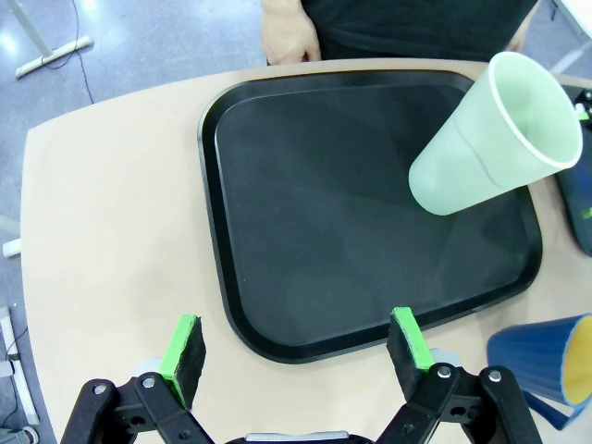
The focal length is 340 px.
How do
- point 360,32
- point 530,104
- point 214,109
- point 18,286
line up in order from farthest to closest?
1. point 18,286
2. point 360,32
3. point 214,109
4. point 530,104

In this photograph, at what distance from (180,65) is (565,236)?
1477 mm

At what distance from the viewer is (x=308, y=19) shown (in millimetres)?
381

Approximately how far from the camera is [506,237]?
31.6 cm

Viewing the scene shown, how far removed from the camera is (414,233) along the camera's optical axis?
30.4 cm

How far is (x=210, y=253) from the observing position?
28.5cm

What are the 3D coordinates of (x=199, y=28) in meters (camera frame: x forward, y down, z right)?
(1.348, -0.947, -0.455)

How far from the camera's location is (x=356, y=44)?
392 millimetres

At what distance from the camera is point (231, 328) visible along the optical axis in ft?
0.893

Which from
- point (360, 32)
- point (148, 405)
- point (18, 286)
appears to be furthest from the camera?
point (18, 286)

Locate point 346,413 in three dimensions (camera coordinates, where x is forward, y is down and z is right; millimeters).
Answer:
(266, 167, 46)

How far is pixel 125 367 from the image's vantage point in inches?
10.02

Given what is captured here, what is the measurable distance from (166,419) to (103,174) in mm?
279

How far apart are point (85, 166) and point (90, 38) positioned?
1574 millimetres

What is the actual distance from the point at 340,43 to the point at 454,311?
356 mm

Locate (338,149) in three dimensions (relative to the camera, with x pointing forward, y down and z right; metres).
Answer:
(0.315, -0.076, 0.041)

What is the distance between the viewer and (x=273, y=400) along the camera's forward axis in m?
0.263

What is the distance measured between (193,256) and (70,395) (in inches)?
7.47

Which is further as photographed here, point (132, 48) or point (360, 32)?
point (132, 48)

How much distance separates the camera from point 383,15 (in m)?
0.337

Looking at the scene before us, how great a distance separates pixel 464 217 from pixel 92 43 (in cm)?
181.1

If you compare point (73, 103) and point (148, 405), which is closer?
point (148, 405)

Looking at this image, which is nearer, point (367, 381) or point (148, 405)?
point (148, 405)
